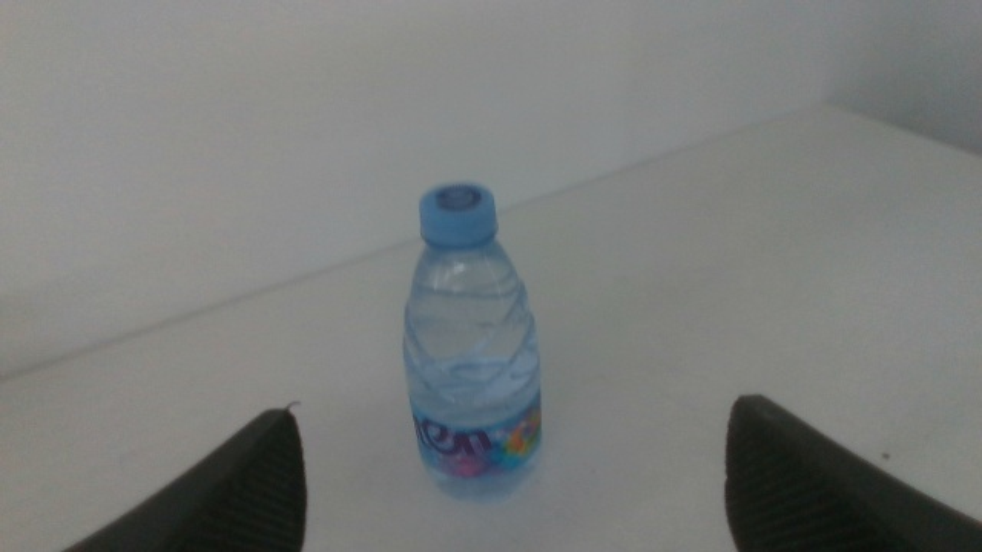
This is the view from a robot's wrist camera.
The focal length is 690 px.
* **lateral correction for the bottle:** left
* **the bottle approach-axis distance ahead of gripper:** 6.5 in
